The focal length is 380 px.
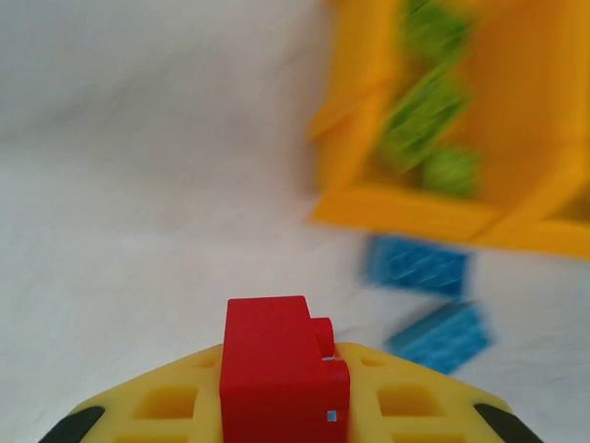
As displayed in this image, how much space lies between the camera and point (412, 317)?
9.94 inches

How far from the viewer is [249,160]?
22.1 cm

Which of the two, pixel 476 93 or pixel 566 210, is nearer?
pixel 476 93

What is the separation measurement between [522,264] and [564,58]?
0.147 metres

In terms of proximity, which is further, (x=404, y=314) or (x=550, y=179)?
(x=404, y=314)

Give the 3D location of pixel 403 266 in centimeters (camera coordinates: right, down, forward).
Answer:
(6.4, 2.7, 22.7)

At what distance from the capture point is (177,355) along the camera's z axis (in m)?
0.205

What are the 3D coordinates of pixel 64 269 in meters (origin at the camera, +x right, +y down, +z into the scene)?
(-0.117, 0.024, 0.189)

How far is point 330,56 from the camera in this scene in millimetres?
238

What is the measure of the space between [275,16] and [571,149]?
178 mm

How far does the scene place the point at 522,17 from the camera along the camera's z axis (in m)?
0.225

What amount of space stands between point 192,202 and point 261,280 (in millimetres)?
59

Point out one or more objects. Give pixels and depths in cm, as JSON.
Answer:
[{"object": "red brick", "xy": [282, 369], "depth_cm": 6.3}]

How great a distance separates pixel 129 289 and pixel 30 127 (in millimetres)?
96

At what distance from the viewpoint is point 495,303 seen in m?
0.275

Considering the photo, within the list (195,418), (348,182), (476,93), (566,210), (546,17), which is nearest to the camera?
(195,418)

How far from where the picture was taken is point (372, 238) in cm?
24.0

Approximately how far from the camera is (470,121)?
0.253 meters
